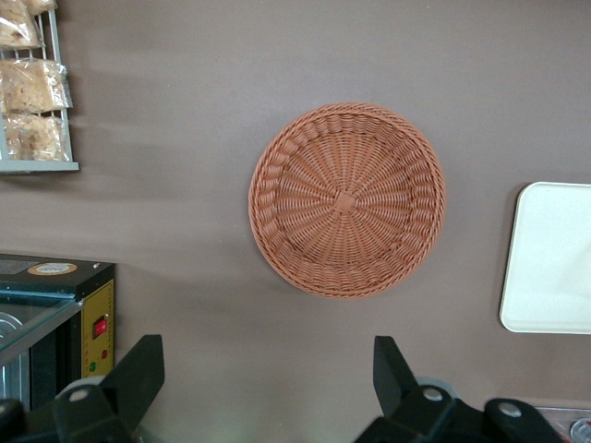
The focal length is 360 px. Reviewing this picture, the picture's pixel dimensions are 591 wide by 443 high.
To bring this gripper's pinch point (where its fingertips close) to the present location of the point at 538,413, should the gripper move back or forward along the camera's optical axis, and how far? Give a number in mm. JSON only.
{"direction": "back", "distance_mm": 67}

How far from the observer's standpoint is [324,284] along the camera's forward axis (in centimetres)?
56.3

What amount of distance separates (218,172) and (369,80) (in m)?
0.278

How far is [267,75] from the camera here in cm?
55.0

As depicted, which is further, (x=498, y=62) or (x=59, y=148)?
(x=498, y=62)

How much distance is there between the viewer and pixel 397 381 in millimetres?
113

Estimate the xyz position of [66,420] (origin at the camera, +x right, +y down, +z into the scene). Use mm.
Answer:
(-61, 51, 94)

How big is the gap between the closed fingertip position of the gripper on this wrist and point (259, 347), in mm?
491

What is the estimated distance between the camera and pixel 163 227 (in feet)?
1.914

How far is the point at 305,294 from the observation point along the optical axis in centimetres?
61.2

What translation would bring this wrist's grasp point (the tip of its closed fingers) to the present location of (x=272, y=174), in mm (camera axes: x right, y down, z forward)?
(-26, -130, 378)

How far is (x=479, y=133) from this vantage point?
0.579 metres

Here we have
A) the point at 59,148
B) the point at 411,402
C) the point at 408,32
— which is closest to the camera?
the point at 411,402

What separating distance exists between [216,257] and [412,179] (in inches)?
13.39

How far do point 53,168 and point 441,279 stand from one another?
2.062 ft

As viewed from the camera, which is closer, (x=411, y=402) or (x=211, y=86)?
(x=411, y=402)

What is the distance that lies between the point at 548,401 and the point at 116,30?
0.974 meters

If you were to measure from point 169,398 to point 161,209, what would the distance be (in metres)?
0.339

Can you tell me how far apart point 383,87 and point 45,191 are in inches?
22.05

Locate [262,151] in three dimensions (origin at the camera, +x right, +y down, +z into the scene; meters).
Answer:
(-0.056, -0.118, 0.569)

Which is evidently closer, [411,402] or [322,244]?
[411,402]

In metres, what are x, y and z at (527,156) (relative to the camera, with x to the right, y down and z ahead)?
(0.380, -0.116, 0.588)

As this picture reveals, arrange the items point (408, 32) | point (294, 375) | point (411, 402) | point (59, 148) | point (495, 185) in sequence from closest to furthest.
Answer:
1. point (411, 402)
2. point (59, 148)
3. point (408, 32)
4. point (495, 185)
5. point (294, 375)

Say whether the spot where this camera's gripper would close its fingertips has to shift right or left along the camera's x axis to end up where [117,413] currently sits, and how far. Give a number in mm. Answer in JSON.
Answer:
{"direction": "left", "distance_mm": 45}

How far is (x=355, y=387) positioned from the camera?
64.6 centimetres

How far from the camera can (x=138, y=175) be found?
1.862ft

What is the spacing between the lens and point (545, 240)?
0.611m
